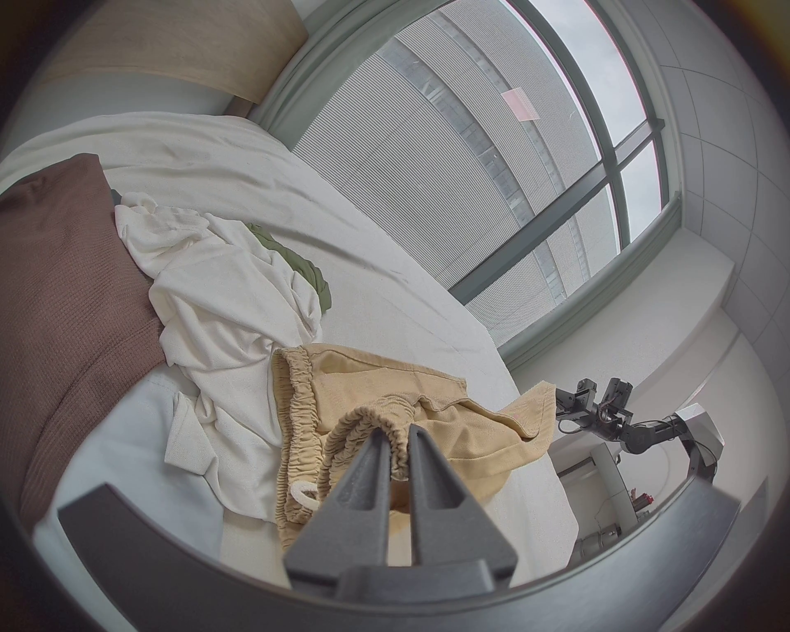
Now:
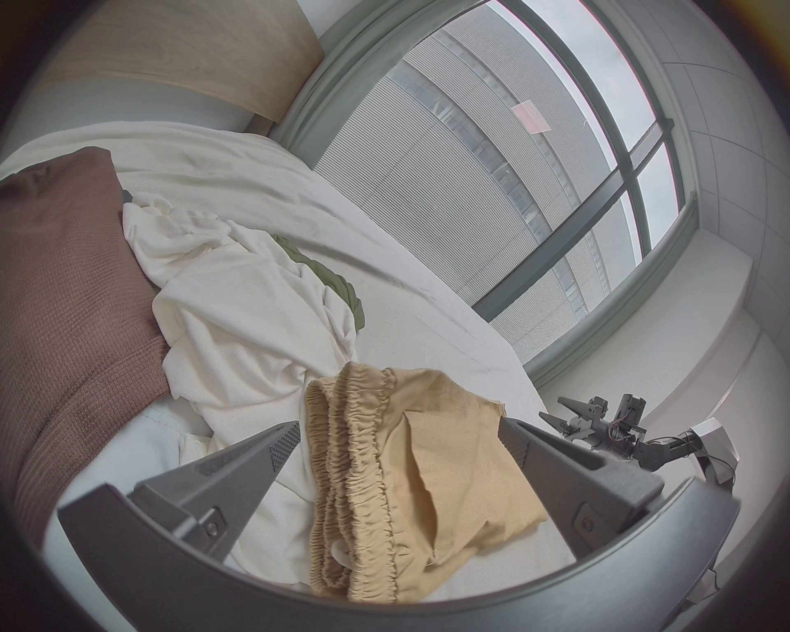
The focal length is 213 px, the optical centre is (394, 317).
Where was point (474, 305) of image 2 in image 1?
[453, 286]
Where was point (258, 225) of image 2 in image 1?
[234, 214]
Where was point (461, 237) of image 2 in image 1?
[439, 221]
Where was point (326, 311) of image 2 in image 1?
[293, 294]
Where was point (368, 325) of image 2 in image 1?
[335, 306]
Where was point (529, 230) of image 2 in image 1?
[513, 215]
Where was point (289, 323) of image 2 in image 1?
[259, 304]
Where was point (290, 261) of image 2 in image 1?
[263, 249]
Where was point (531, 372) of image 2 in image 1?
[508, 352]
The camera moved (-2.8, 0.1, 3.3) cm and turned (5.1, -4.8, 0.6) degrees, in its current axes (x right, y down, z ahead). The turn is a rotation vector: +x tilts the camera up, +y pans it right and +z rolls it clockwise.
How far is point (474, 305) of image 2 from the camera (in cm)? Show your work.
Match in image 1: (453, 286)
Lens distortion: small
Without the rotation = (453, 286) rotated by (-5.1, 4.8, -0.6) degrees = (472, 304)
Shift in x = 472 − 474 = -2 px, too small to triangulate
Depth ≈ 146.2 cm
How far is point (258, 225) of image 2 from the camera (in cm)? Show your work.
Match in image 1: (234, 214)
Lens distortion: too large to triangulate
Depth ≈ 26.1 cm
